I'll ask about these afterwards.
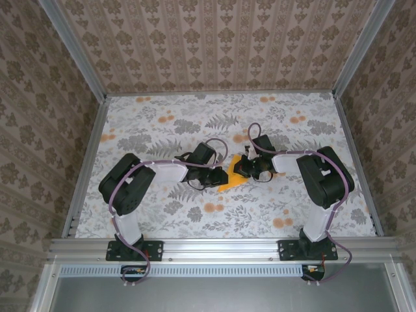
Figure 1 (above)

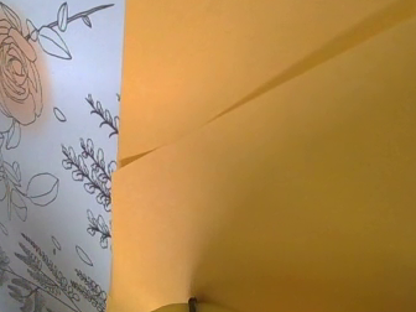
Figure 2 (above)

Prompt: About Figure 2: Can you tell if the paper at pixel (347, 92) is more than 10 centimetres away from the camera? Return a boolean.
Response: false

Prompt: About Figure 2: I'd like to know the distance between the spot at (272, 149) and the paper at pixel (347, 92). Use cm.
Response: 1.4 centimetres

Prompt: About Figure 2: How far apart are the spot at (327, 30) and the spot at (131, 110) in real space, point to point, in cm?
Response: 4.1 centimetres

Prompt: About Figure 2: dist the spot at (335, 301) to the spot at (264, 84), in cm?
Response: 3.2 centimetres

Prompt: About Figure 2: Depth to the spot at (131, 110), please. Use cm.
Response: 8.7 centimetres

